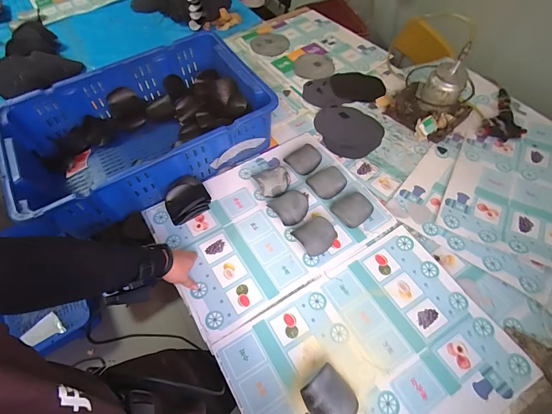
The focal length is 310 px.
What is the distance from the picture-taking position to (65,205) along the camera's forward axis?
681 millimetres

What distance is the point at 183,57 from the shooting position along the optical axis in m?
1.039

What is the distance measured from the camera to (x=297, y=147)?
3.188 ft

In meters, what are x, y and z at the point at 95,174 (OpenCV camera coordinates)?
(-0.553, -0.098, 0.945)

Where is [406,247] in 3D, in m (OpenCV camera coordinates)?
(0.319, 0.101, 0.770)

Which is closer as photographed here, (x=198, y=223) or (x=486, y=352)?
(x=486, y=352)

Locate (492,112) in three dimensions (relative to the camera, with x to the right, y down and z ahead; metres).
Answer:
(0.718, -0.312, 1.055)

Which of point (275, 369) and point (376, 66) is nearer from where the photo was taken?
point (275, 369)

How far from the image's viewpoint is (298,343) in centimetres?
65.7

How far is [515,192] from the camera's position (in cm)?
86.8

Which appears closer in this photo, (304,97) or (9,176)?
(9,176)

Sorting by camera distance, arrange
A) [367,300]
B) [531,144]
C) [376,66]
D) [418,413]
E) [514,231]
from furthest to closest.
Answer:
[376,66] → [531,144] → [514,231] → [367,300] → [418,413]

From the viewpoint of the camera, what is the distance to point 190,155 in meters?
0.788

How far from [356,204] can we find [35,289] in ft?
2.140

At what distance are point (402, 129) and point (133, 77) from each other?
0.894 m

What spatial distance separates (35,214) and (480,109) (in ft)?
4.289

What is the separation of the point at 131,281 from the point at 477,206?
0.852 metres

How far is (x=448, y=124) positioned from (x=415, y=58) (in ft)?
2.636

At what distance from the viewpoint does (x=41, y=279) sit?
41.2 centimetres

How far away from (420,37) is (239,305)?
153.4 centimetres

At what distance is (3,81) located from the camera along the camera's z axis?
114.4 centimetres

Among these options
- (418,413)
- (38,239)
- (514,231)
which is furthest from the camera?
(514,231)

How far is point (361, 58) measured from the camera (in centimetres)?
125.0
